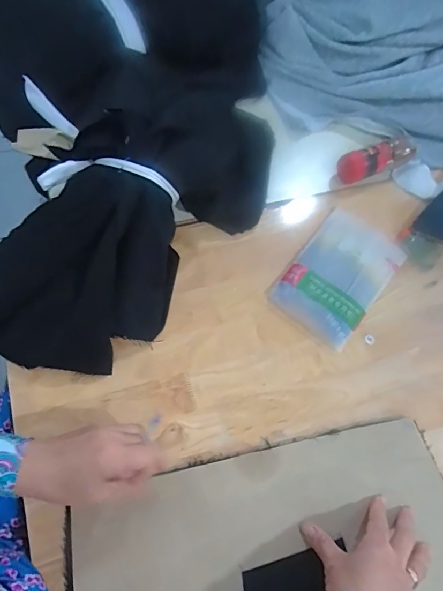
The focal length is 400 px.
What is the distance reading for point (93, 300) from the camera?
447mm

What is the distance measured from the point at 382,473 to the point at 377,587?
0.129 meters

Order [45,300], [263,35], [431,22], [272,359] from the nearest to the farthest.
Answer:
1. [45,300]
2. [272,359]
3. [431,22]
4. [263,35]

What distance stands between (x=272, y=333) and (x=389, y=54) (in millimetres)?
455

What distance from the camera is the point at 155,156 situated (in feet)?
1.578

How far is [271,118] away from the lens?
2.148 feet

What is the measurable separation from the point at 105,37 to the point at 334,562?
70.0cm

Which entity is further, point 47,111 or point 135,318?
point 47,111

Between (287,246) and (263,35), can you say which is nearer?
(287,246)

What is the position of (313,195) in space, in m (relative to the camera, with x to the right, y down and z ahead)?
(0.129, -0.137, 0.613)

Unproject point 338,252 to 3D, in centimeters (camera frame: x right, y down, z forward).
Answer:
(15.3, -5.1, 56.0)

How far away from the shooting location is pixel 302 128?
67.2 cm

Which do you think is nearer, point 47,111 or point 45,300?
point 45,300

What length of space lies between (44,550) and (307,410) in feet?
1.068

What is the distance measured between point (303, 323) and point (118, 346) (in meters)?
0.234

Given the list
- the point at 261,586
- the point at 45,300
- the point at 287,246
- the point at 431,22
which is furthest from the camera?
the point at 431,22

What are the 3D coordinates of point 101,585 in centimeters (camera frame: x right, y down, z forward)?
(-12.0, 29.2, 36.3)

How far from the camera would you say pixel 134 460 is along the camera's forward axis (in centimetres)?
34.0

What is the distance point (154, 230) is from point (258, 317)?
0.174 metres

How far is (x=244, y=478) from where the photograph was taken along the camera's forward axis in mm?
422

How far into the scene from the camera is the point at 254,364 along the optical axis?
49.3 centimetres

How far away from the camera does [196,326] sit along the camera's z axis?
1.667ft

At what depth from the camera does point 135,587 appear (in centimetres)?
36.6
